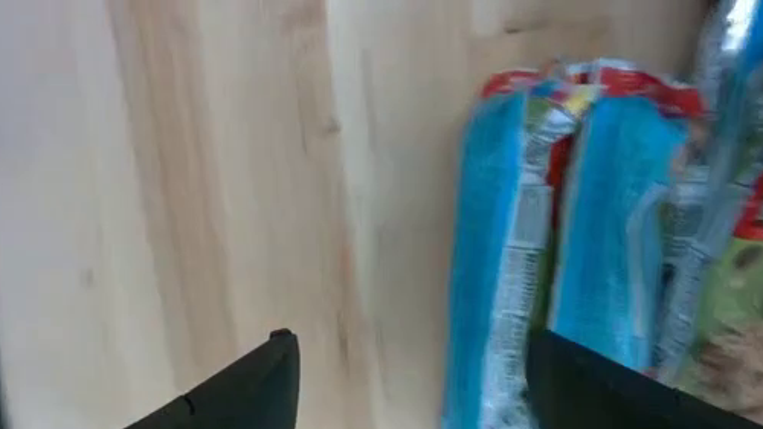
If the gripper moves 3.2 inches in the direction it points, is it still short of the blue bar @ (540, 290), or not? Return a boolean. false
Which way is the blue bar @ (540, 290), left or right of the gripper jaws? right
